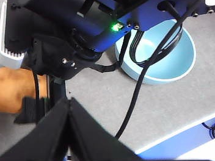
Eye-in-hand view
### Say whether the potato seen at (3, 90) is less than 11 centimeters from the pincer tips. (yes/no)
No

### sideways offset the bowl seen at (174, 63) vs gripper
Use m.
Right 0.161 meters

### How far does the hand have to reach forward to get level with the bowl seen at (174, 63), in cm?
28.5 centimeters

